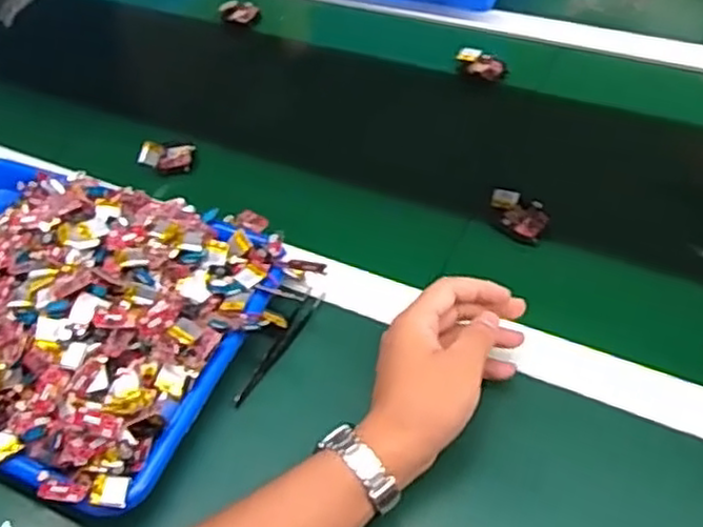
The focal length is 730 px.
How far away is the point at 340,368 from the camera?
55.5cm

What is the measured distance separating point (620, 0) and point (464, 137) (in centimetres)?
26.0

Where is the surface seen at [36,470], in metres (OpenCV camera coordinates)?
(-0.205, 0.134, 0.456)

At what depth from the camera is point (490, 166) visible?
798mm

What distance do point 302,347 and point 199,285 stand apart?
3.61 inches

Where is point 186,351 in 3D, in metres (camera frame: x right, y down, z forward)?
(-0.114, 0.060, 0.490)

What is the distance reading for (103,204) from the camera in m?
0.569

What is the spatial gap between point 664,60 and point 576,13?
0.112 metres

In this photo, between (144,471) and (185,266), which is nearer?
(144,471)

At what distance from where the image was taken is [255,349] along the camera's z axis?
0.529 m

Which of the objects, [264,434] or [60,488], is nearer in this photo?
[60,488]

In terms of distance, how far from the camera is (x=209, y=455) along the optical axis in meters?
0.499

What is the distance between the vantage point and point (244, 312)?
1.736ft

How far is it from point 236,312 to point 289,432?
0.095m

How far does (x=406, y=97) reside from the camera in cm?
80.0

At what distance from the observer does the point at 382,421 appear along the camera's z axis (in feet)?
1.433

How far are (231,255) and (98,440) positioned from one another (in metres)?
0.179

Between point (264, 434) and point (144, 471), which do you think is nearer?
point (144, 471)

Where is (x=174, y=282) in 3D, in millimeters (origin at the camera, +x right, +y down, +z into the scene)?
(-136, 14, 543)

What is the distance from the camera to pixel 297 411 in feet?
1.743

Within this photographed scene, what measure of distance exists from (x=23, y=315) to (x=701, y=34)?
0.820 m
